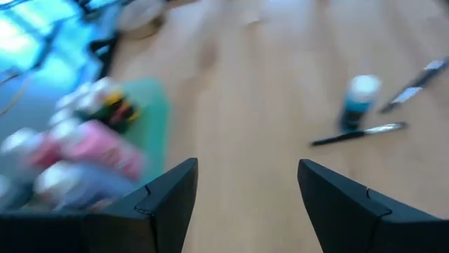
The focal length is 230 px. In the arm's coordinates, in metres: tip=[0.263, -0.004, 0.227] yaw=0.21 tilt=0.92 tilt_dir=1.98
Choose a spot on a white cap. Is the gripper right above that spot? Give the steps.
White cap: at (22, 143)
Spot straight below the gripper: (279, 232)
Error right in the picture: about -0.302 m
Error up in the picture: about 0.095 m
Picture right, in the arm's axes = (cos(yaw), sin(yaw)) = (cos(0.21), sin(0.21)) = (0.978, 0.208)
Picture up, in the arm's axes = (-sin(yaw), cos(yaw)) = (-0.208, 0.978)
Move = error right * picture right + error up * picture up = -0.302 * (0.978, 0.208) + 0.095 * (-0.208, 0.978) = (-0.315, 0.030) m
Goal = tip + move = (0.263, -0.004) + (-0.315, 0.030) = (-0.052, 0.026) m
Length of the move = sqrt((-0.315)^2 + 0.030^2) = 0.316 m
Lined up (within 0.02 m)? 0.316 >= 0.02, so no
